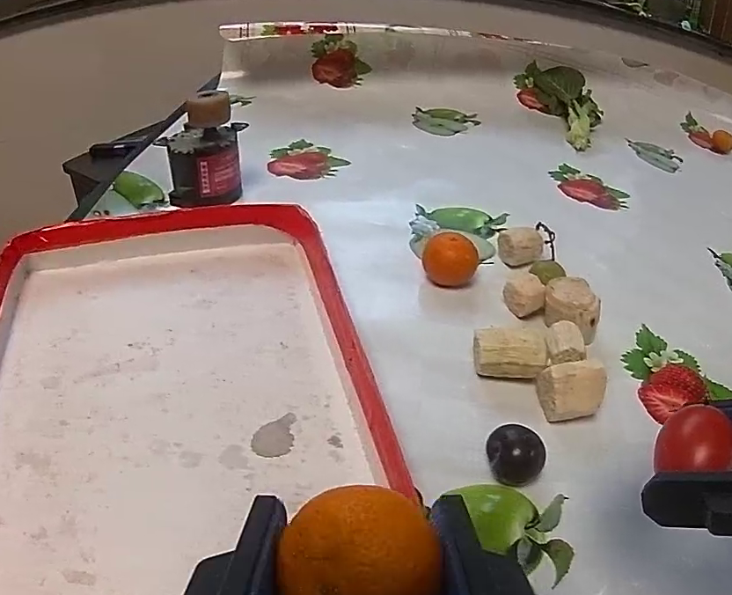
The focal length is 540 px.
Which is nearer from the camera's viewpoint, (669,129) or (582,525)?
(582,525)

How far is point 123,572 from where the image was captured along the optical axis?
18.3 cm

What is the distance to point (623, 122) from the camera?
2.169 feet

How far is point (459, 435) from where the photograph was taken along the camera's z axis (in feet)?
0.84

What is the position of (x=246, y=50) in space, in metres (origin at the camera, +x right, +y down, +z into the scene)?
(-0.152, -0.328, 0.650)

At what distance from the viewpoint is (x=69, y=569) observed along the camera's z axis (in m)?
0.18

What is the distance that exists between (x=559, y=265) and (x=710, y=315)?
132mm

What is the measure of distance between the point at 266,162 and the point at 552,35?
114.2 centimetres

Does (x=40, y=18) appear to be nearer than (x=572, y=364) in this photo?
No

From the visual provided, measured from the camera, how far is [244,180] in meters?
0.47

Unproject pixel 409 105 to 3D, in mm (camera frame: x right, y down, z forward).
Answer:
(53, -238, 639)

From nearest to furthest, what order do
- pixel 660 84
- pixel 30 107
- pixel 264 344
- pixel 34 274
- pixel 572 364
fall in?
pixel 572 364 → pixel 264 344 → pixel 34 274 → pixel 660 84 → pixel 30 107

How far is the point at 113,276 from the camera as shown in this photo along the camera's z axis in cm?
32.8

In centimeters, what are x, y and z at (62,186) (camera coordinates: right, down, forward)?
(-102.1, -40.9, 161.4)

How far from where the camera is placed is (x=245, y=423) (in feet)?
0.82

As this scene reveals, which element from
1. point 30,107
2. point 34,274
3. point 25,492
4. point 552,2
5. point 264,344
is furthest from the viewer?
point 30,107

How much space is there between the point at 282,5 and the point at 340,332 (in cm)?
129.6

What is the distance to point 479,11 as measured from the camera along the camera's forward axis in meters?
1.26

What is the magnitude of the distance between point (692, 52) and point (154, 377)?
1.61 m

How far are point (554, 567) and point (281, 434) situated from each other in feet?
0.46

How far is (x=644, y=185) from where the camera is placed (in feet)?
1.68

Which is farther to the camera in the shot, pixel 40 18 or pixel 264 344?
pixel 40 18

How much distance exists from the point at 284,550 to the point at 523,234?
30.8 centimetres
